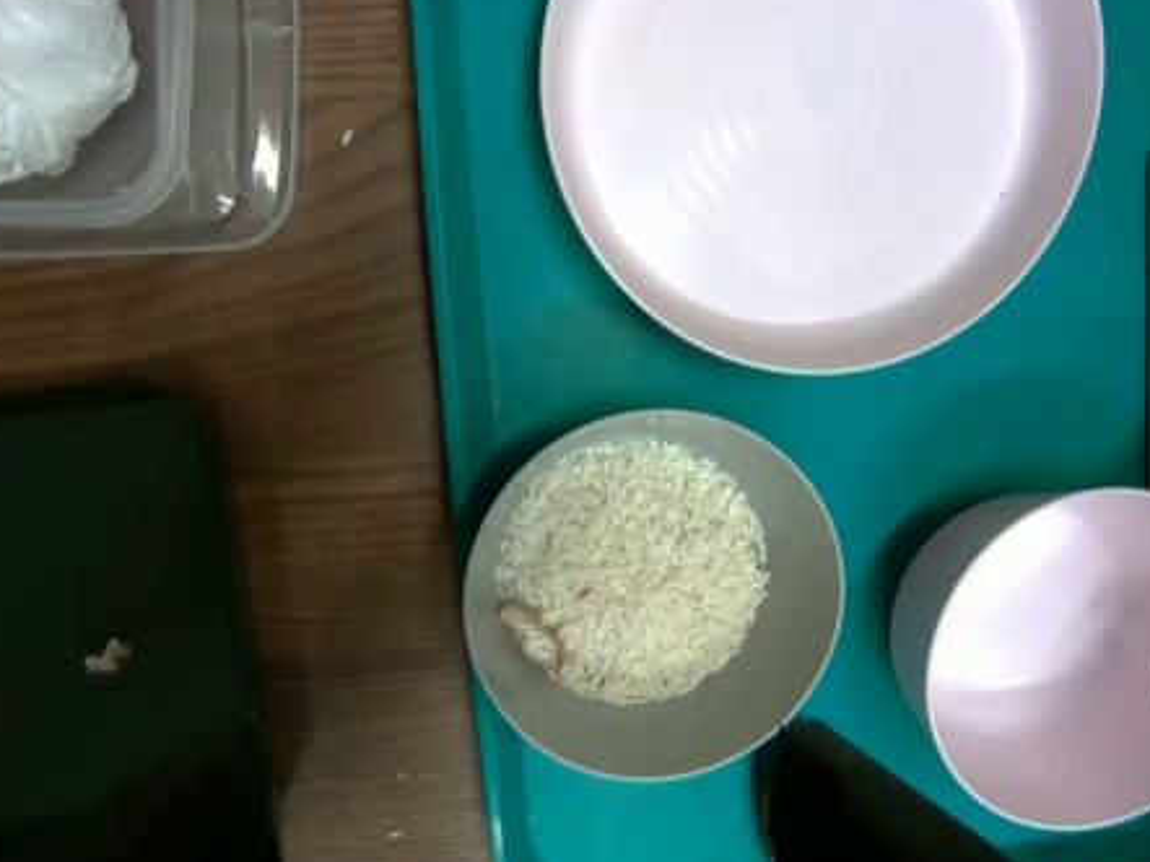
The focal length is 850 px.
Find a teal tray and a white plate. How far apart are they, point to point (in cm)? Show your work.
Teal tray: pixel (1008, 414), depth ≈ 31.2 cm
White plate: pixel (819, 138), depth ≈ 28.9 cm
Gap in the image plane ≈ 12.2 cm
Depth gap = 31.2 − 28.9 = 2.3 cm
Straight-line distance = √(gap in the image plane² + depth gap²) = √(12.2² + 2.3²) = 12.4 cm
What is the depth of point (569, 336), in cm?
29.4
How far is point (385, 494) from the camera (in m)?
0.30
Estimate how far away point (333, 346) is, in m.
0.29
